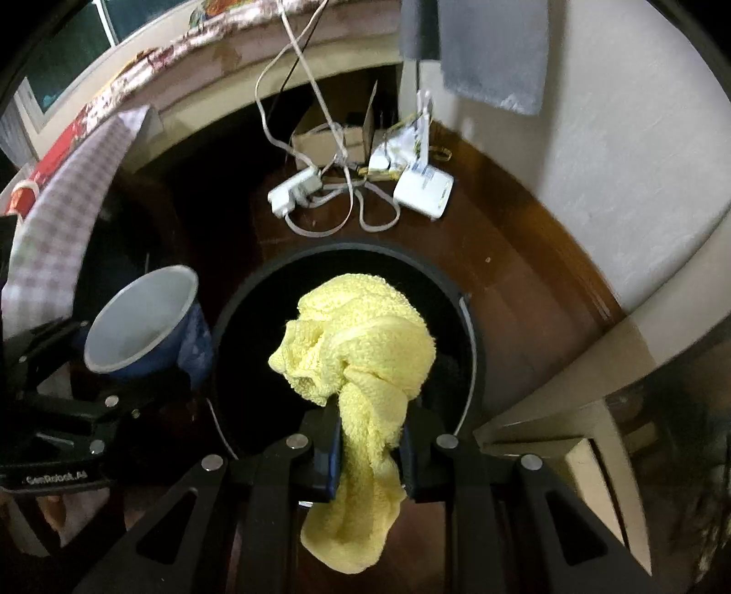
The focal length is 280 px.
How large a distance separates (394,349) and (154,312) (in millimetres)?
162

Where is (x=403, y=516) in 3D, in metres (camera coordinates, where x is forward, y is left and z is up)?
(0.349, -0.052, -0.312)

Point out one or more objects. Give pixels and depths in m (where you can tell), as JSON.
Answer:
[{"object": "knotted yellow cloth", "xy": [360, 347], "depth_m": 0.089}, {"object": "open bin", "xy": [462, 301], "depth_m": 0.219}, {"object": "checked tablecloth", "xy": [60, 219]}, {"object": "cup", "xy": [141, 320], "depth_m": 0.141}]

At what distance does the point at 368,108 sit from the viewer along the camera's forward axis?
0.56 metres

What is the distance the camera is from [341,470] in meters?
0.08

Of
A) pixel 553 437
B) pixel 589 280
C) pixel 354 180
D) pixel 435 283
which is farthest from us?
pixel 354 180

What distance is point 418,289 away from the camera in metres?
0.26

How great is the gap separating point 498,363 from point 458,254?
0.748 feet

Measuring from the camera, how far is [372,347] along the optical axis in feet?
0.29

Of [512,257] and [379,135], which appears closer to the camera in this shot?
[512,257]

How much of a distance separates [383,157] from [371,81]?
271 millimetres

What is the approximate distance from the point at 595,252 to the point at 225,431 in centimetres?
61.6

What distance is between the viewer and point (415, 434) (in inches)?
3.19

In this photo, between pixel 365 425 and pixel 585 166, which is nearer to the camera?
pixel 365 425

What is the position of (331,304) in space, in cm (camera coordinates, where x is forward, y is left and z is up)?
(11.4, 1.6, 0.4)

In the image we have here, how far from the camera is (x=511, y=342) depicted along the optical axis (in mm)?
447

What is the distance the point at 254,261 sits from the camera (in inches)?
22.83

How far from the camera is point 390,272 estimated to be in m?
0.27
